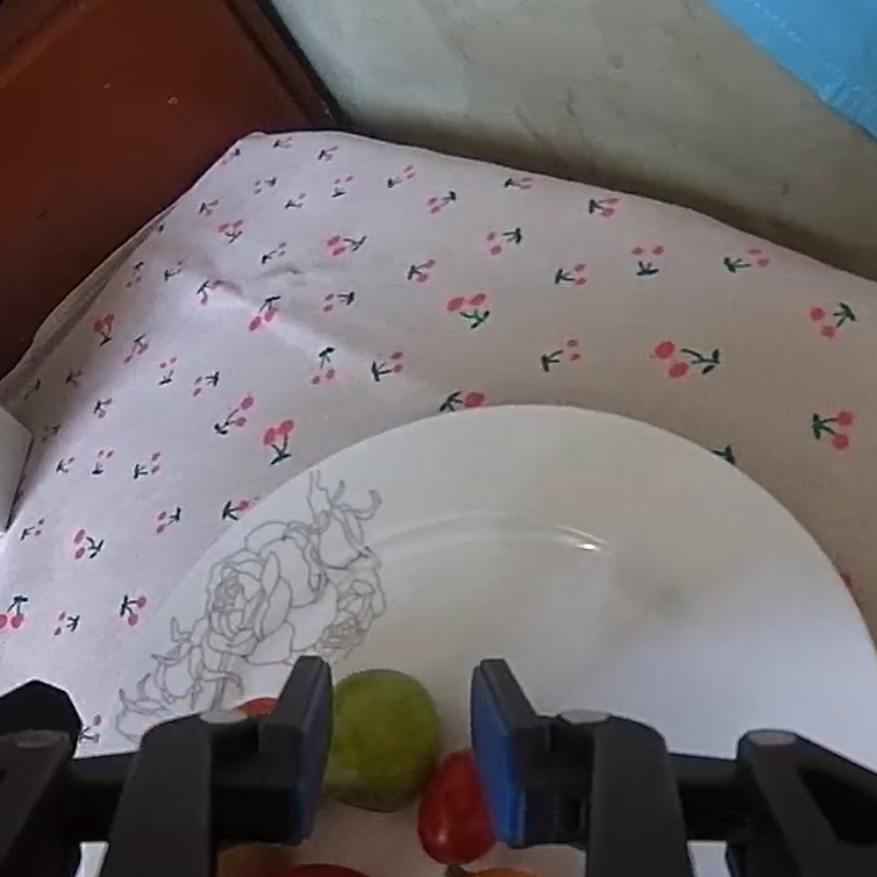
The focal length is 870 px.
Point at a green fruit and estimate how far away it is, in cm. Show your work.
Position in the image: (387, 735)
Opposite edges: (377, 809), (391, 670)
Apparent size = √((391 - 377)² + (809 - 670)²) = 140 px
Real size ≈ 3.2 cm
Depth = focal length × real size / apparent size = 870 × 3.2 / 140 = 19.9 cm
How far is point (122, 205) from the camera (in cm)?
41.3
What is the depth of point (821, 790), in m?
0.076
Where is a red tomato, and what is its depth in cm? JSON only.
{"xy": [451, 813], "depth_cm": 17.1}
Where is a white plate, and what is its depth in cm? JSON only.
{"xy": [593, 551], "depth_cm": 20.4}
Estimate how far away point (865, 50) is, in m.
0.196
